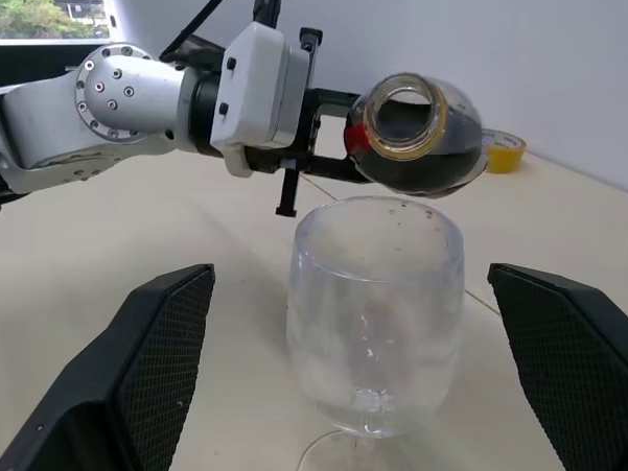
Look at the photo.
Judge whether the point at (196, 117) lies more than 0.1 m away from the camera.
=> Yes
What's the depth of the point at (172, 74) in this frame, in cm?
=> About 23.1 cm
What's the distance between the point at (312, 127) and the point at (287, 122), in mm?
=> About 42 mm
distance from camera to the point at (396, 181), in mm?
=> About 181 mm
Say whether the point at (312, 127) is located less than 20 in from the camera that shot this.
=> Yes
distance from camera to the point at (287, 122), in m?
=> About 0.186 m
